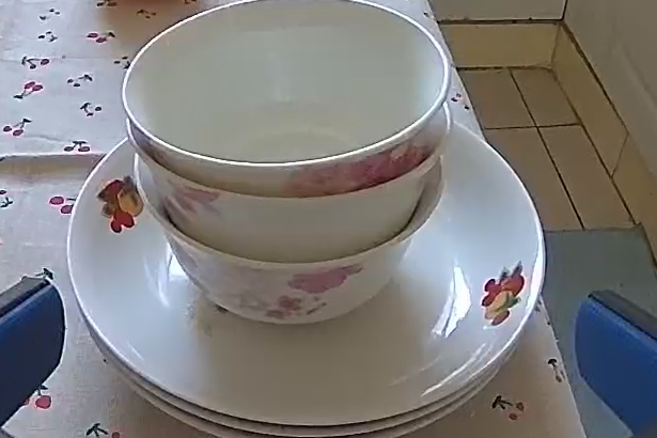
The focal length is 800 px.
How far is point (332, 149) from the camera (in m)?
0.30
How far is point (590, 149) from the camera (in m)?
1.26
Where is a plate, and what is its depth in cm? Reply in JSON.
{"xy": [458, 298], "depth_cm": 30.2}
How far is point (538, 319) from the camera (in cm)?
31.5
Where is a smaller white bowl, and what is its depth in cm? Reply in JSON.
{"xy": [245, 225], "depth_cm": 23.4}
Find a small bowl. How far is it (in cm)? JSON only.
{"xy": [263, 95], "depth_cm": 30.0}
